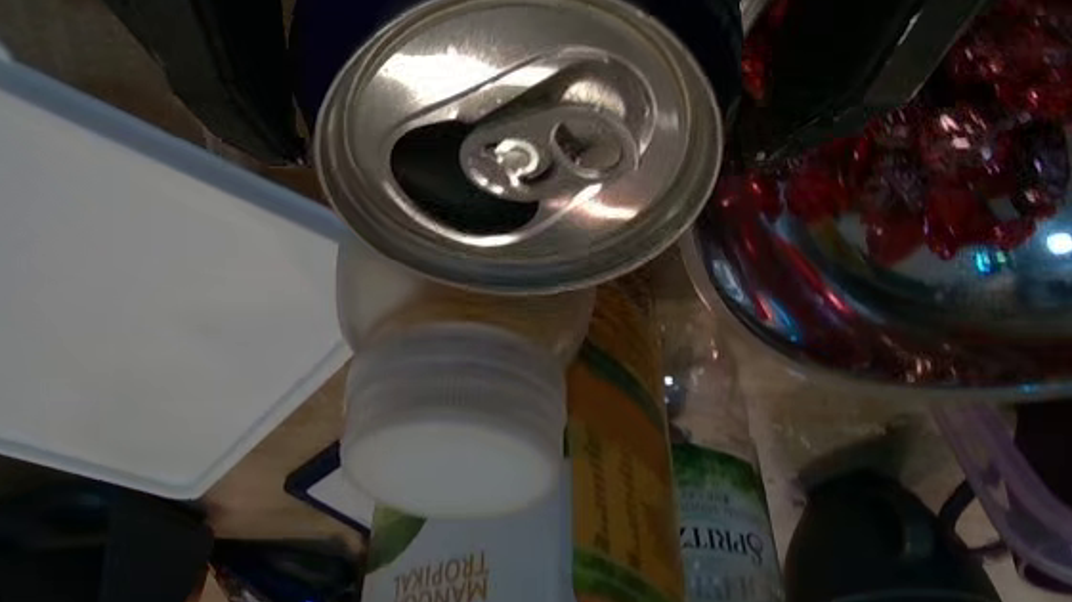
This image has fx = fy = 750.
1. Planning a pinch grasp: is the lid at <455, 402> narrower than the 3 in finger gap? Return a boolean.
true
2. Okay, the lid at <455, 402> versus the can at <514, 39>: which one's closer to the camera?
can
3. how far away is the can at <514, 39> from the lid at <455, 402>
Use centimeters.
7.5
